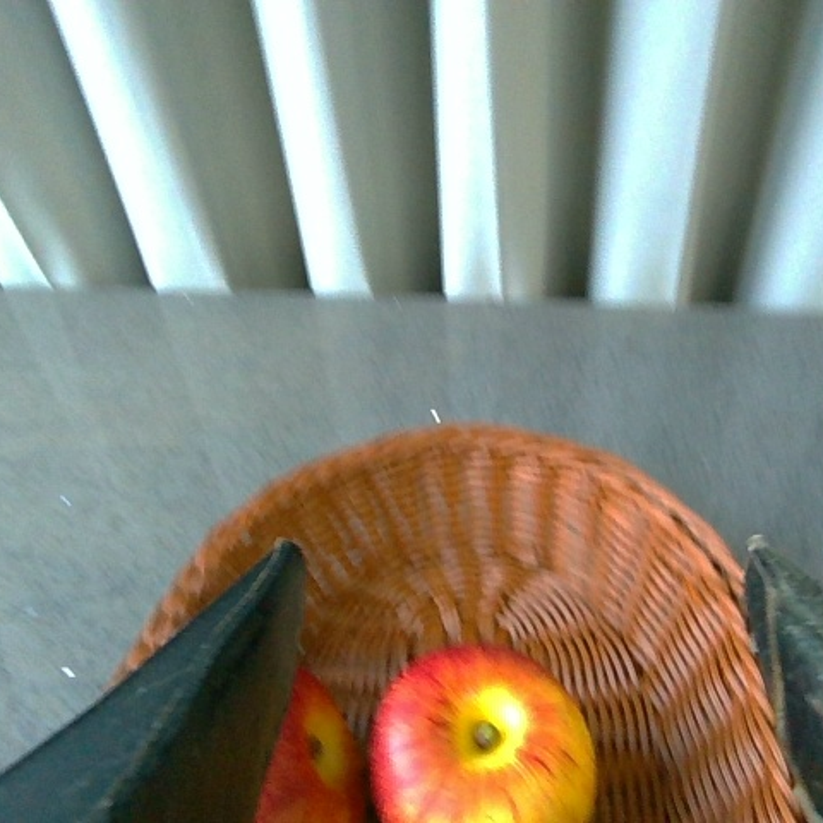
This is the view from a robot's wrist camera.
The wicker basket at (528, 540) lies to the gripper's right.
The wicker basket is at a depth of 33.6 centimetres.
